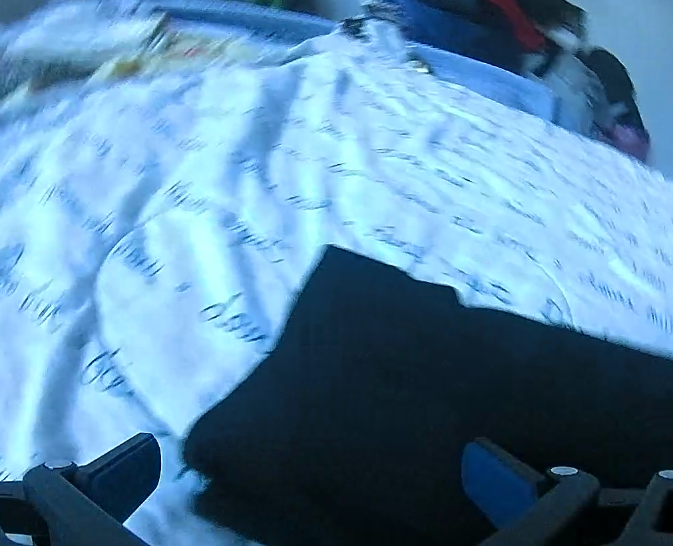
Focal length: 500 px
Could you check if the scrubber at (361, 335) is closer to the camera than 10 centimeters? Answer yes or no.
not in the image
Give the pixel coordinates of the black pants.
(454, 384)
How far off is the point at (516, 120) from the point at (30, 322) in centimeters? Leave out the unit.
70.8
I want to know how far the point at (166, 310) is from the camera. Report lengths in centimeters. Leave out the unit.
24.1
